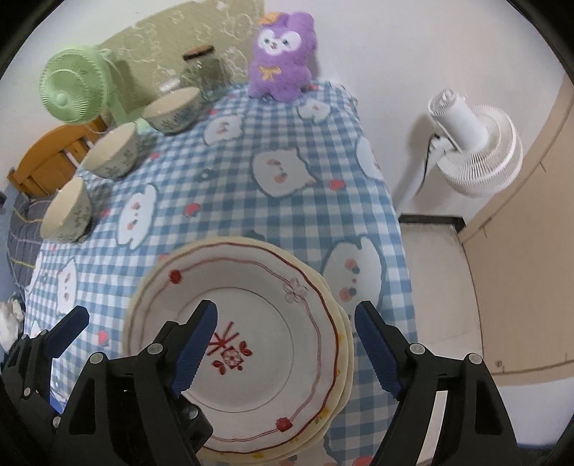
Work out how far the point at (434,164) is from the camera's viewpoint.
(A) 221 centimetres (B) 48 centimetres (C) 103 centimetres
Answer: (B) 48 centimetres
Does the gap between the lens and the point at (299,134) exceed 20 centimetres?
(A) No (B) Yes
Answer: (B) Yes
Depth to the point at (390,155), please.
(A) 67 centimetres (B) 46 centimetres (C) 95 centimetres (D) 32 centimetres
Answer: (A) 67 centimetres
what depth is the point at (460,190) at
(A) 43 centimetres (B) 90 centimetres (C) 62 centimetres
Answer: (A) 43 centimetres
